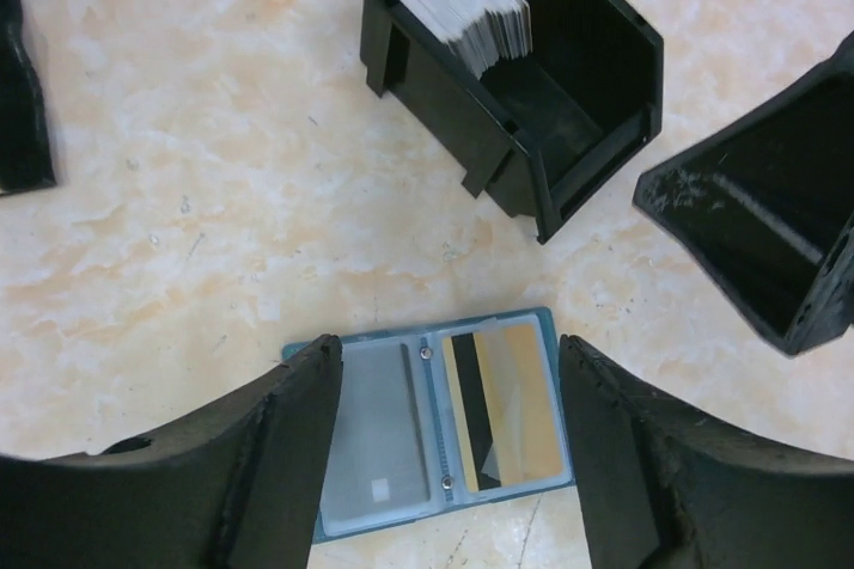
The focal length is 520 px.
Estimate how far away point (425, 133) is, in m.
0.34
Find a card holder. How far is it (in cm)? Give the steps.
Pixel: (449, 442)
Edges: (419, 327), (446, 511)
Span in the image = sqrt((446 - 419)**2 + (511 - 327)**2) = 186 px
Actual span ~ 10.0 cm
Depth = focal length * actual span / span in the image = 520 * 10.0 / 186 = 28.0 cm
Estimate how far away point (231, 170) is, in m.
0.30
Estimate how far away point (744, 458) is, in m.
0.07
